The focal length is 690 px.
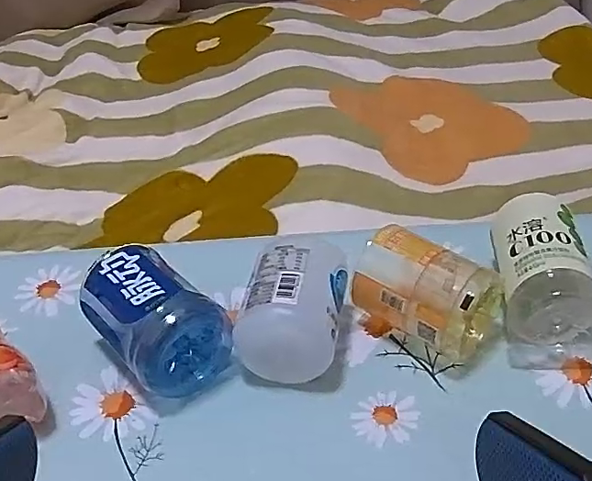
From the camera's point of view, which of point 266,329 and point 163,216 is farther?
point 163,216

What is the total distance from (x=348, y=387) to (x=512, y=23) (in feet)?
3.49

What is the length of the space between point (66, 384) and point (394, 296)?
0.700ft

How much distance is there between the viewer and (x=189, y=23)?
4.410ft

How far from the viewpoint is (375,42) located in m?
1.22

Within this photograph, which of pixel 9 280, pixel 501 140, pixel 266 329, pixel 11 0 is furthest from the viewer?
pixel 11 0

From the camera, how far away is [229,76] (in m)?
1.12

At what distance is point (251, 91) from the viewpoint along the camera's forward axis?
104.5 centimetres

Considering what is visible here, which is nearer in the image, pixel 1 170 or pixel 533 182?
pixel 533 182

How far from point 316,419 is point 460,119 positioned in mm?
715

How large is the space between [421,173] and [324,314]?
1.810ft

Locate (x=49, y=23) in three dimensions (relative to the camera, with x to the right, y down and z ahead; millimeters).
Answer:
(-552, -496, 1425)

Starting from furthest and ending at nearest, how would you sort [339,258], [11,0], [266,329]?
[11,0], [339,258], [266,329]

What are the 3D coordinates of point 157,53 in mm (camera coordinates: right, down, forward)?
(-263, -360, 1264)

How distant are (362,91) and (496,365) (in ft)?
2.32

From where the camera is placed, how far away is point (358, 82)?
106.5 cm

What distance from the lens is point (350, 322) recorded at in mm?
447

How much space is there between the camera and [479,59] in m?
1.16

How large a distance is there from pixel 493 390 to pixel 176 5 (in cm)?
119.6

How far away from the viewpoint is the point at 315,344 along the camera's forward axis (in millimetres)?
384

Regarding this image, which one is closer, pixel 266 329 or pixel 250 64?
pixel 266 329

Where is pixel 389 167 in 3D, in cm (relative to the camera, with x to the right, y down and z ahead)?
(12.4, -9.7, 90.0)

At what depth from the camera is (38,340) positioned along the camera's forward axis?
44.6 centimetres
